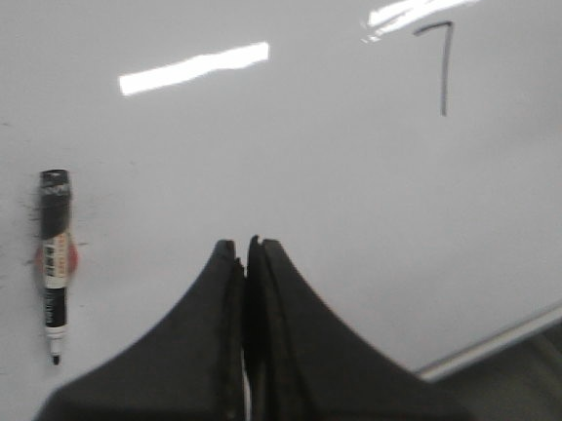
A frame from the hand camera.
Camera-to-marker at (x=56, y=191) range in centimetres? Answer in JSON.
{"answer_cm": 33.0}
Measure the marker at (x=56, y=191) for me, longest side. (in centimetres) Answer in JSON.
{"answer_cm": 14.4}
